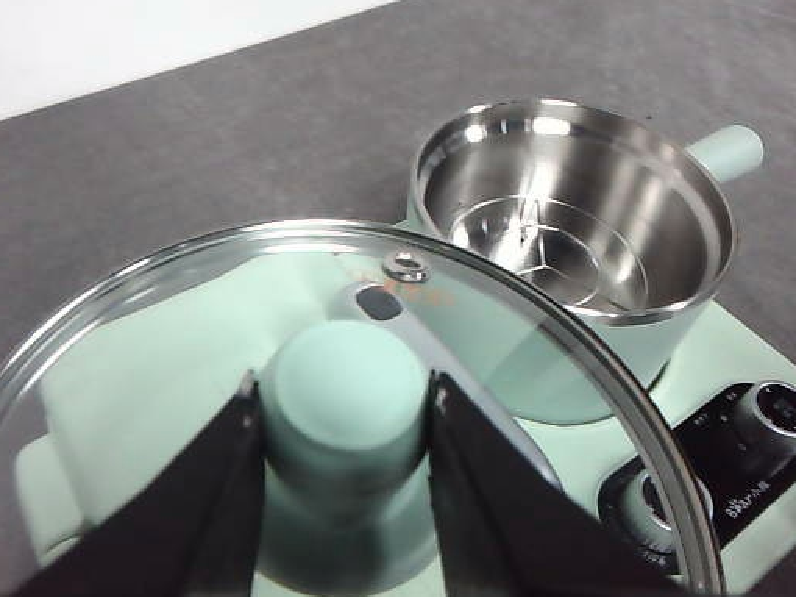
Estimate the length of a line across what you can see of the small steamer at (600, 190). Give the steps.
Actual size ≈ 15.0 cm
Edge pixels: (476, 106), (723, 274)
Apparent size = sqrt((723 - 476)^2 + (274 - 106)^2) = 299 px
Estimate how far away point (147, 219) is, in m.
0.522
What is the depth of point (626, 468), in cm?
33.8
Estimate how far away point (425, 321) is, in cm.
19.0
